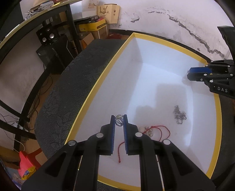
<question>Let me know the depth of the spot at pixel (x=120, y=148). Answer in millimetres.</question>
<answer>165 millimetres</answer>
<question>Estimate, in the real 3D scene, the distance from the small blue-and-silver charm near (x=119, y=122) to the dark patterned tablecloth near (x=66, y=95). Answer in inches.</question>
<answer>7.9 inches</answer>
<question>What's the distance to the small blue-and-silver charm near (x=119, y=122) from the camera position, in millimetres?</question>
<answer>118 millimetres</answer>
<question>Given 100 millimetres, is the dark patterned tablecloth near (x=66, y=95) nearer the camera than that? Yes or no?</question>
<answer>No</answer>
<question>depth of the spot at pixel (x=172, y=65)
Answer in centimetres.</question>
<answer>23.5 centimetres</answer>
